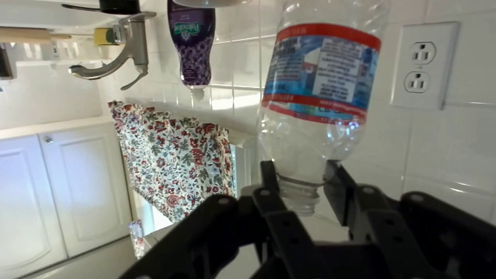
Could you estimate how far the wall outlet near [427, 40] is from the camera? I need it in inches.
14.6

